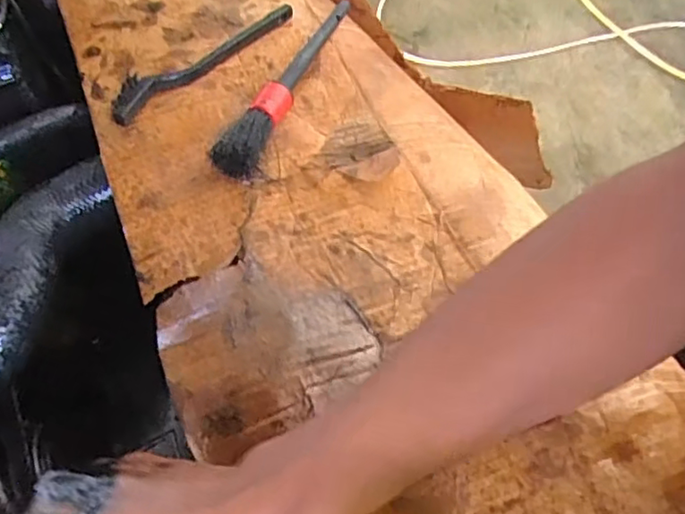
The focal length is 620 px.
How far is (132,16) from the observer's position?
1.618ft

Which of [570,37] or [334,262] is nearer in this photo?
[334,262]

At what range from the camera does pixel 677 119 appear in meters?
1.778

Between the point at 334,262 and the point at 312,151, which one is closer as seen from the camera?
the point at 334,262

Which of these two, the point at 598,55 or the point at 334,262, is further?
the point at 598,55

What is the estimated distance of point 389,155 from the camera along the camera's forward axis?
0.430 meters

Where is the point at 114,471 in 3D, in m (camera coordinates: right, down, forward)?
(-0.100, 0.094, 0.270)

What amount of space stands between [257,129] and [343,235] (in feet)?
0.294

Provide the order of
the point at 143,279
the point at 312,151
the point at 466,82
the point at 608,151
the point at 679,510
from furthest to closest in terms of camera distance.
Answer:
the point at 466,82, the point at 608,151, the point at 312,151, the point at 143,279, the point at 679,510

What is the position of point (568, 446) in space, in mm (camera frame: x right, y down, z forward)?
(123, 103, 338)

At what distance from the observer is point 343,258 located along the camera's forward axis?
0.382 meters

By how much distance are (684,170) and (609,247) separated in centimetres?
4.8

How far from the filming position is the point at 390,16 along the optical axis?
2.051 metres

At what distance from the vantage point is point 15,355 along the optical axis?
351mm

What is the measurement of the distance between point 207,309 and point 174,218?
81mm

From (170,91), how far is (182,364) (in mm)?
217

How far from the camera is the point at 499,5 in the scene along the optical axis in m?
1.946

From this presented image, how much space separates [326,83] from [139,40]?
0.496 ft

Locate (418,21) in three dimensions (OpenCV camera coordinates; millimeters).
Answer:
(258, -798, 2086)

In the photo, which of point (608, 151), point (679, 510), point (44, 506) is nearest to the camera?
point (44, 506)

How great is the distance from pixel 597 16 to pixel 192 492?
85.43 inches

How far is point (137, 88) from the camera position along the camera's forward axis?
434 millimetres

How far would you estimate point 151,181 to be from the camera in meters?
0.412
